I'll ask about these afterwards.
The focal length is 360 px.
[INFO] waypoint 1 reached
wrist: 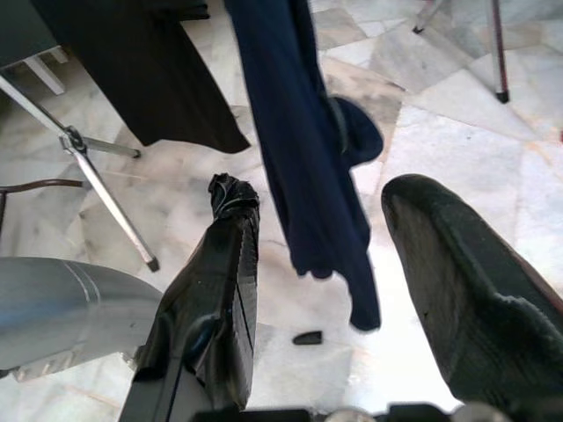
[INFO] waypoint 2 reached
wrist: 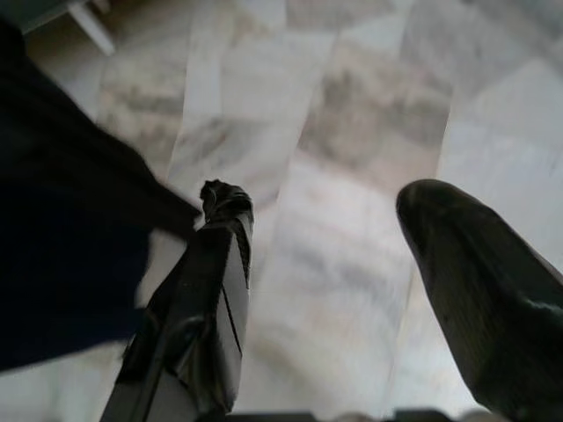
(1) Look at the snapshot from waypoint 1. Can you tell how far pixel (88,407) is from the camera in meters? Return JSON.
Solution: {"value_m": 0.811}
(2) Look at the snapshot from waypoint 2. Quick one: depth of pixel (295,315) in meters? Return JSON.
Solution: {"value_m": 0.686}
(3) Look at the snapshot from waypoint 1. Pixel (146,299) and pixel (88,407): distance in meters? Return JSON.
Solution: {"value_m": 0.636}
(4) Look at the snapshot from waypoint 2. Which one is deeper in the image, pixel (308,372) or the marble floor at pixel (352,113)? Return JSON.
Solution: {"value": "marble floor at pixel (352,113)"}
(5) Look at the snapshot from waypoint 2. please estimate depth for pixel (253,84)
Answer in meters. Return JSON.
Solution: {"value_m": 0.924}
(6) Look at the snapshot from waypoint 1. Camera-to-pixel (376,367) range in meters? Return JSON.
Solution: {"value_m": 0.715}
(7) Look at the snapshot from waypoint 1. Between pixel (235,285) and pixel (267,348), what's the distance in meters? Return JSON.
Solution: {"value_m": 0.772}
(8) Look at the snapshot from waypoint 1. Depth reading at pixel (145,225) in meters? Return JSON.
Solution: {"value_m": 1.009}
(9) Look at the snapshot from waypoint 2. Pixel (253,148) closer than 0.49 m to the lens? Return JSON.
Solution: {"value": false}
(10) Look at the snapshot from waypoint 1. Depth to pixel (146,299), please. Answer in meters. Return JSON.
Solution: {"value_m": 0.378}
